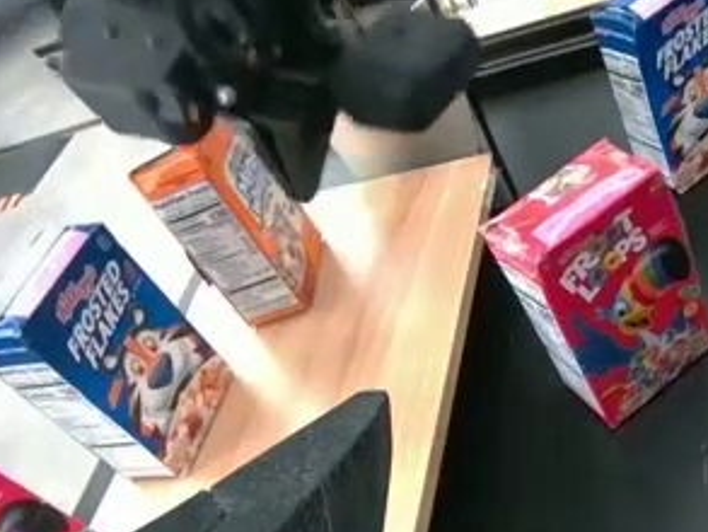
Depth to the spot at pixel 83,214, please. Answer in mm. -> 3053
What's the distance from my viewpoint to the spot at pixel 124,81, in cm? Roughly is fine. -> 29
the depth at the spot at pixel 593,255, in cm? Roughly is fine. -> 32
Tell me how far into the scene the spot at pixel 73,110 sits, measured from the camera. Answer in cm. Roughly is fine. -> 395
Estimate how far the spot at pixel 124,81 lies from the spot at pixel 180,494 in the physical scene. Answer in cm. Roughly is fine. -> 23
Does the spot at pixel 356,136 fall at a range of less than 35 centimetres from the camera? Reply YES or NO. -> NO
